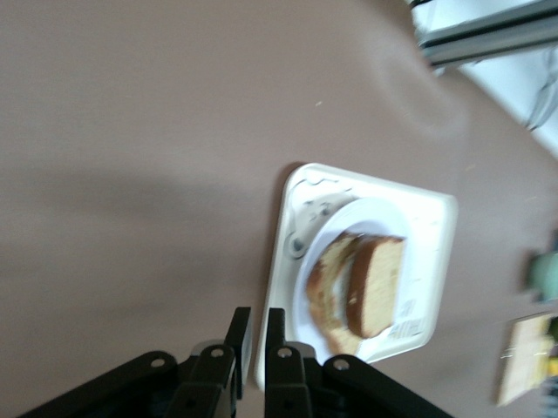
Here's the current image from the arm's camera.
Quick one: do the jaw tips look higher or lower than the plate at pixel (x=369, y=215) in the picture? Lower.
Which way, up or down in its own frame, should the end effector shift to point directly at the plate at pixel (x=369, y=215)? Up.
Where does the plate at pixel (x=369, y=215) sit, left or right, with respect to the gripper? Right.
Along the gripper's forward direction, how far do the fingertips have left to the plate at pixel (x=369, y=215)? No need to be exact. 0.30m.
